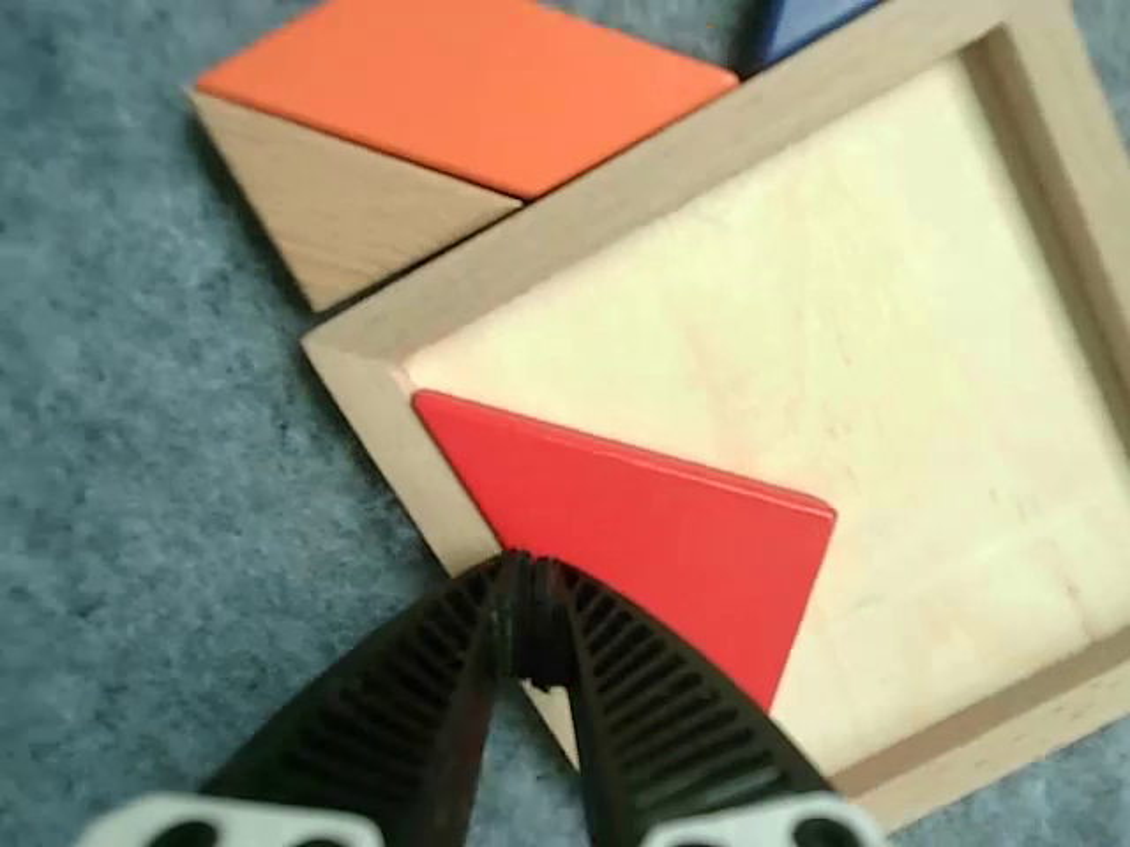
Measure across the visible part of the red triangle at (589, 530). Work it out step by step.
Actual span ≈ 6.0 cm
Endpoints: (467, 487), (804, 608)
Span in the image = √((804 − 467)² + (608 − 487)²) = 358 px
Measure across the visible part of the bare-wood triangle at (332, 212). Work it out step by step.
Actual span ≈ 2.3 cm
Endpoints: (303, 296), (357, 144)
Span in the image = √((357 − 303)² + (296 − 144)²) = 161 px
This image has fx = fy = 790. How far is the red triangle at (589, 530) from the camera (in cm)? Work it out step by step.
Depth = focal length × actual span ÷ span in the image = 790 × 6.0 ÷ 358 = 13.2 cm
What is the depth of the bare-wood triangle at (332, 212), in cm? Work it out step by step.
Depth = focal length × actual span ÷ span in the image = 790 × 2.3 ÷ 161 = 11.3 cm
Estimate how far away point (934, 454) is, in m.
0.133
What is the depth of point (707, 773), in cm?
8.1
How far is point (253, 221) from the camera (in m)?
0.122
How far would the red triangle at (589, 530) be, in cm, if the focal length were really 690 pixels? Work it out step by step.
Depth = focal length × actual span ÷ span in the image = 690 × 6.0 ÷ 358 = 11.6 cm
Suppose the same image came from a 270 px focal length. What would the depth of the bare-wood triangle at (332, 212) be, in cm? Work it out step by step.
Depth = focal length × actual span ÷ span in the image = 270 × 2.3 ÷ 161 = 3.9 cm
